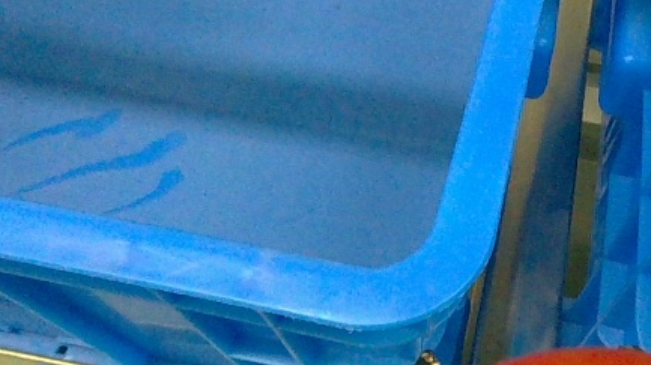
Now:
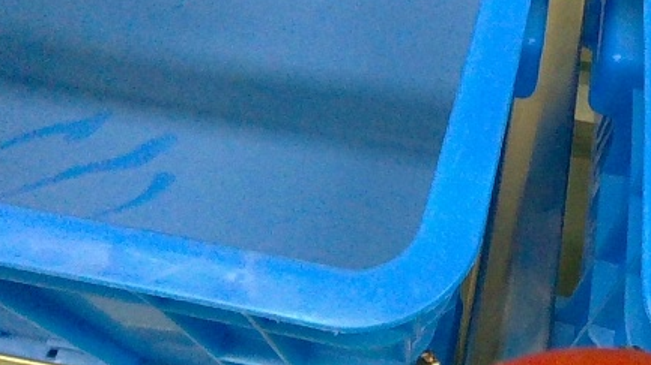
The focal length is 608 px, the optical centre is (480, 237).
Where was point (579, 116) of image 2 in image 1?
[587, 117]
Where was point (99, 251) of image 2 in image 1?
[114, 248]
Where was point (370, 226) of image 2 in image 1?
[378, 225]
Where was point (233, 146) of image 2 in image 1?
[242, 145]
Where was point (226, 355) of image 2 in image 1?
[236, 352]
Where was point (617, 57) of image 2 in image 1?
[628, 59]
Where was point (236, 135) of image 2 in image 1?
[245, 134]
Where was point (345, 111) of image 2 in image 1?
[352, 111]
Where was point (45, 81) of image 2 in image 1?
[55, 79]
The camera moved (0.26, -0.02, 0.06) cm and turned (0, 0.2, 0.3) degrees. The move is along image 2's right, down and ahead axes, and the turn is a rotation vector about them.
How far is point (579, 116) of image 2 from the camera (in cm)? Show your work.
In image 1: (587, 117)
Lens distortion: small
Without the rotation = (587, 117) rotated by (0, -0.2, -0.3) degrees = (584, 117)
Disparity in x = 584 - 579 = 5 px, too small to triangulate
Depth: about 35.7 cm
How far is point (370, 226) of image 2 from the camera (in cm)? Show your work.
In image 1: (378, 225)
Lens distortion: small
Without the rotation = (378, 225) rotated by (0, -0.2, -0.3) degrees = (376, 226)
Disparity in x = 376 - 370 = 6 px, too small to triangulate
Depth: about 32.2 cm
